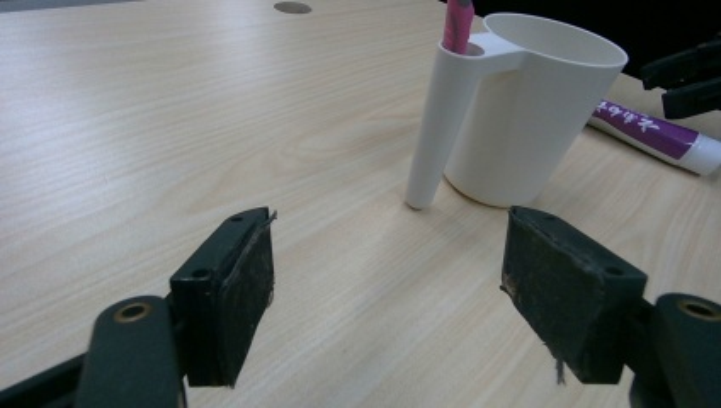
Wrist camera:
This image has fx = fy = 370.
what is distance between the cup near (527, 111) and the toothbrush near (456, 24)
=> 2.6 in
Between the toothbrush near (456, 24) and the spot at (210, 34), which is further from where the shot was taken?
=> The spot at (210, 34)
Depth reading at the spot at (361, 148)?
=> 10.5 in
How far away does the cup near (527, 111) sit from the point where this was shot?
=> 7.4 in
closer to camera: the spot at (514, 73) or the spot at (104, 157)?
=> The spot at (514, 73)
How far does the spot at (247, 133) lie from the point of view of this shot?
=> 10.2 in
